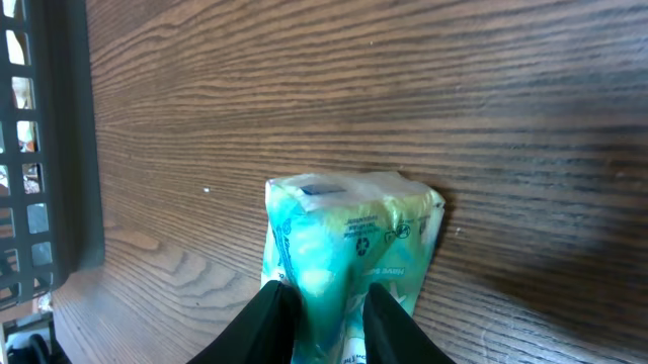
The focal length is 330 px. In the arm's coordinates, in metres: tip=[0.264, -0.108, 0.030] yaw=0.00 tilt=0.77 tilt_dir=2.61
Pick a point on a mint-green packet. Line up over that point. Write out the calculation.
Mint-green packet: pixel (354, 221)
Going straight down, the gripper lands at: (321, 298)
Gap right in the picture ≈ 0.012 m
Gap up in the picture ≈ 0.025 m
Picture right, in the arm's axes = (cos(yaw), sin(yaw)) = (cos(0.00), sin(0.00)) = (1.000, 0.000)
Picture up, in the arm's axes = (-sin(yaw), cos(yaw)) = (0.000, 1.000)
Move = gap right · picture right + gap up · picture up = 0.012 · (1.000, 0.000) + 0.025 · (0.000, 1.000) = (0.012, 0.025) m
Goal = tip + move = (0.264, -0.108) + (0.012, 0.025) = (0.276, -0.083) m
Distance to move = √(0.012² + 0.025²) = 0.028 m
Lined up to begin with (within 0.02 m)? 0.028 ≥ 0.02, so no
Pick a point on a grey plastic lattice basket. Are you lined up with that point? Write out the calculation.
Grey plastic lattice basket: pixel (51, 200)
Going straight down, the gripper lands at: (321, 298)
Gap right in the picture ≈ -0.312 m
Gap up in the picture ≈ -0.004 m
Picture right, in the arm's axes = (cos(yaw), sin(yaw)) = (cos(0.00), sin(0.00)) = (1.000, 0.000)
Picture up, in the arm's axes = (-sin(yaw), cos(yaw)) = (0.000, 1.000)
Move = gap right · picture right + gap up · picture up = -0.312 · (1.000, 0.000) + (-0.004) · (0.000, 1.000) = (-0.312, -0.004) m
Goal = tip + move = (0.264, -0.108) + (-0.312, -0.004) = (-0.048, -0.112) m
Distance to move = √((-0.312)² + (-0.004)²) = 0.312 m
Lined up (within 0.02 m)? 0.312 ≥ 0.02, so no
